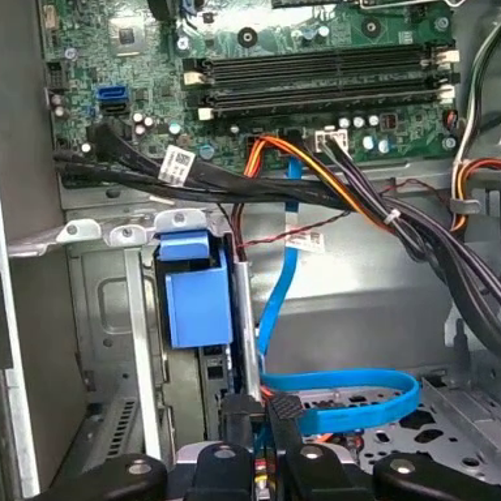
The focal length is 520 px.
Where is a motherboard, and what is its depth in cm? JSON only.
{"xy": [209, 25], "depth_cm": 30.8}
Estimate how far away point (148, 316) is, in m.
0.18
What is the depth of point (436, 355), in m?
0.35
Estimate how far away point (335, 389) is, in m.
0.34
